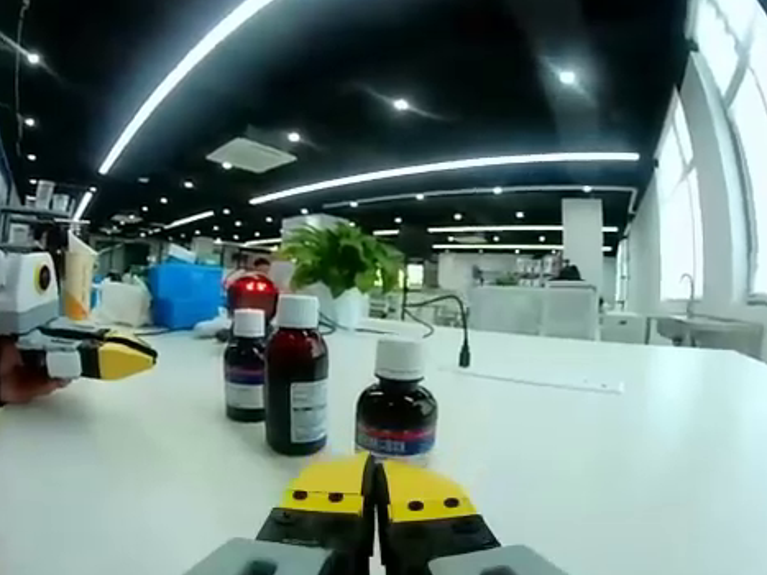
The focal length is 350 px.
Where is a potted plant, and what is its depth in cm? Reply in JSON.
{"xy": [340, 263], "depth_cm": 95.8}
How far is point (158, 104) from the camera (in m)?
2.533
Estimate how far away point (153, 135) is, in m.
3.466
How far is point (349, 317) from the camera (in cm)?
101.5
